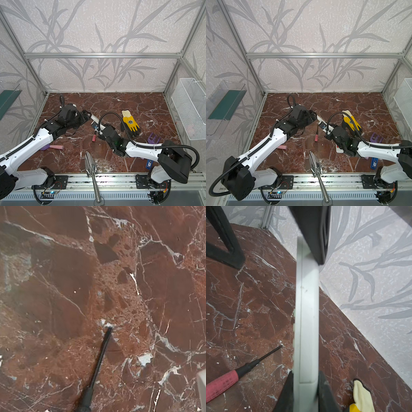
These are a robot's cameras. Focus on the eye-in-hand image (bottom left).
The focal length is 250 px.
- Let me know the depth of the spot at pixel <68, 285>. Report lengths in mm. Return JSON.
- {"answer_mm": 295}
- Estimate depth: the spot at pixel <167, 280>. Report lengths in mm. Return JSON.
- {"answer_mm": 350}
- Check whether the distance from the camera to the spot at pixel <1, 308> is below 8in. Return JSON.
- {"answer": false}
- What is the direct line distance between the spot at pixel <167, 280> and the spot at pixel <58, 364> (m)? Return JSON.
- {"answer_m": 0.175}
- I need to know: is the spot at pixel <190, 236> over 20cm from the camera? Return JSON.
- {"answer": true}
